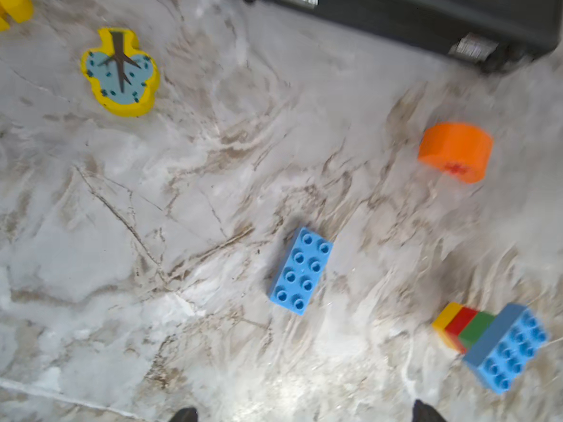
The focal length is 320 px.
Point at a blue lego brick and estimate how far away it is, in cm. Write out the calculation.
Location: (301, 269)
Endpoints: (284, 306), (318, 235)
Apparent size = sqrt((318 - 284)^2 + (306 - 235)^2) = 79 px
Real size ≈ 6.2 cm
Depth = focal length * real size / apparent size = 320 * 6.2 / 79 = 25.1 cm
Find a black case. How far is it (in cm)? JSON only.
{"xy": [470, 1], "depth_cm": 24.9}
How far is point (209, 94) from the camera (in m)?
0.263
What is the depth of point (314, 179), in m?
0.288
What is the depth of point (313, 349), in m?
0.294
